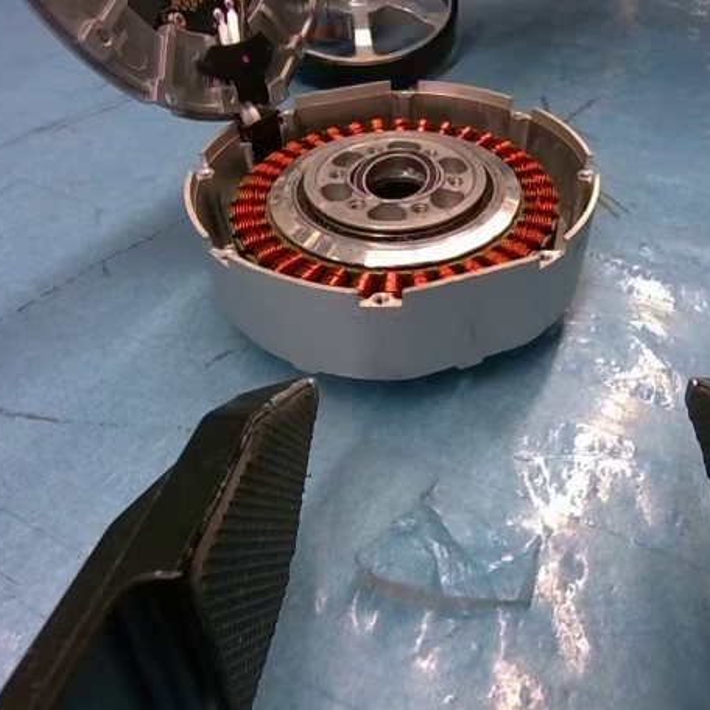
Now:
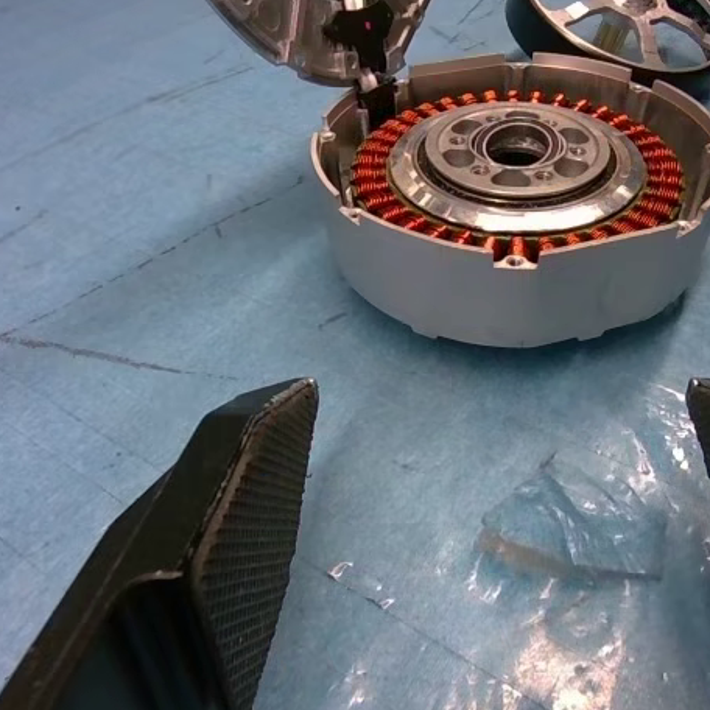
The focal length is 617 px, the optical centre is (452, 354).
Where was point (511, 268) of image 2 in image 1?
[377, 306]
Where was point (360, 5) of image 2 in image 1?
[237, 39]
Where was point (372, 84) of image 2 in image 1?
[255, 118]
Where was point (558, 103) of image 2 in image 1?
[443, 131]
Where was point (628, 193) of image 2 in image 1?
[502, 222]
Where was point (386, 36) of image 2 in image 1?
[268, 68]
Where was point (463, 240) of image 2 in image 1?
[335, 278]
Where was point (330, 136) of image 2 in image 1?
[208, 173]
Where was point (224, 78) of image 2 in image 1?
[119, 105]
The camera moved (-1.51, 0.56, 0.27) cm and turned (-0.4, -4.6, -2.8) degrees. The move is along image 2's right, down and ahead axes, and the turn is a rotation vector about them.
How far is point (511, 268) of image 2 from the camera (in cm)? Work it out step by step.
Match in image 1: (377, 306)
Lens distortion: small
With the camera's turn undone = (377, 306) rotated by (0.4, 4.6, 2.8) degrees = (429, 300)
Disparity in x = 429 - 511 = -82 px
Pixels from centre = 429 - 452 = -23 px
Depth = (focal length · move right - pixels from centre · move ahead) / disparity = (617 · (-1.51) - (-23) · 0.27) / (-82) = (-931.67 - (-6.21)) / (-82) = -925.46 / (-82) = 11.3 cm
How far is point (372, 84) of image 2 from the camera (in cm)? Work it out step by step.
Match in image 1: (255, 118)
Lens distortion: small
With the camera's turn undone = (255, 118) rotated by (0.4, 4.6, 2.8) degrees = (319, 110)
Disparity in x = 319 - 372 = -53 px
Pixels from centre = 319 - 452 = -133 px
Depth = (focal length · move right - pixels from centre · move ahead) / disparity = (617 · (-1.51) - (-133) · 0.27) / (-53) = (-931.67 - (-35.91)) / (-53) = -895.76 / (-53) = 16.9 cm
